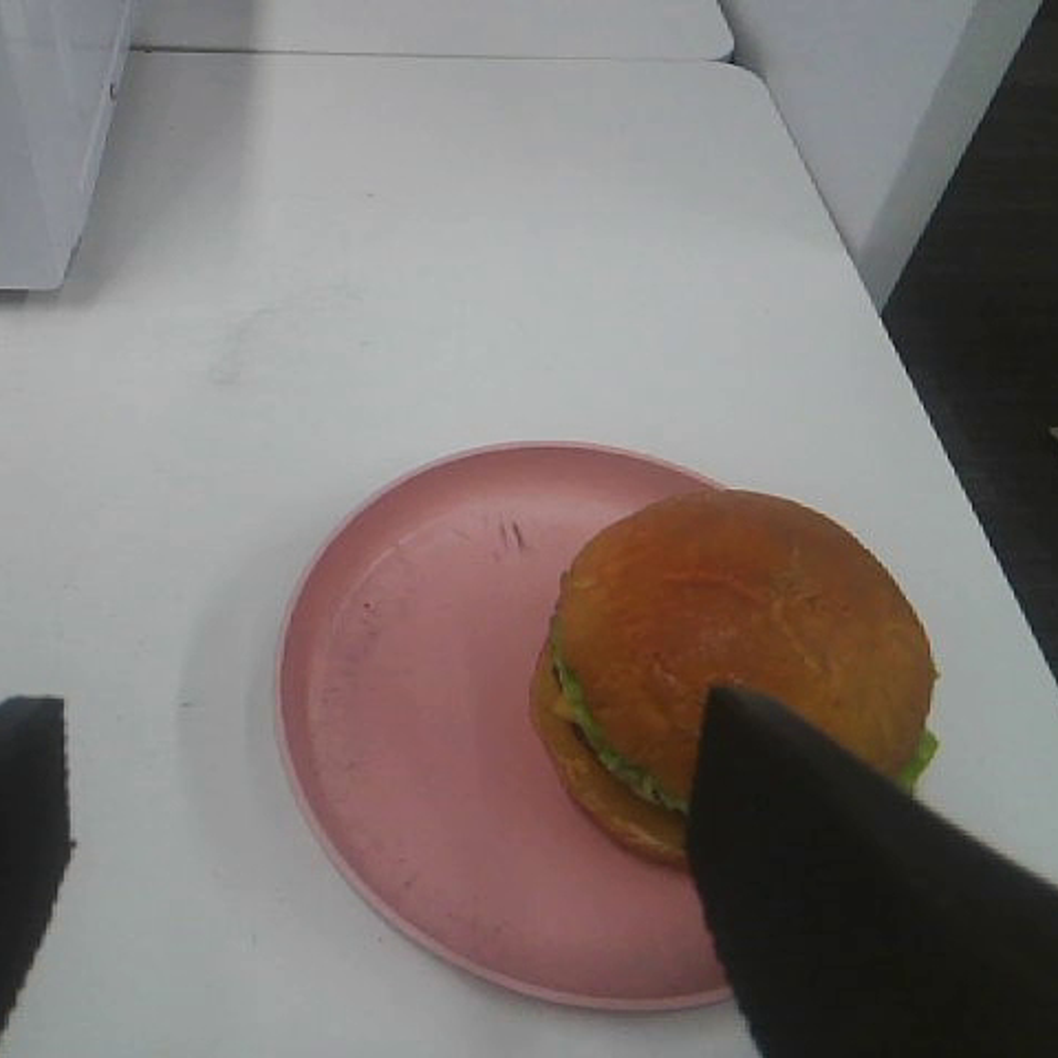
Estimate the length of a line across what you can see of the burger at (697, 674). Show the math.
Actual size ≈ 12.1 cm
Edges: (536, 730), (909, 602)
Apparent size = √((909 - 536)² + (730 - 602)²) = 394 px
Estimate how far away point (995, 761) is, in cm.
39.4
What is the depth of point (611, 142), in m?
0.636
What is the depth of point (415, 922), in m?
0.344
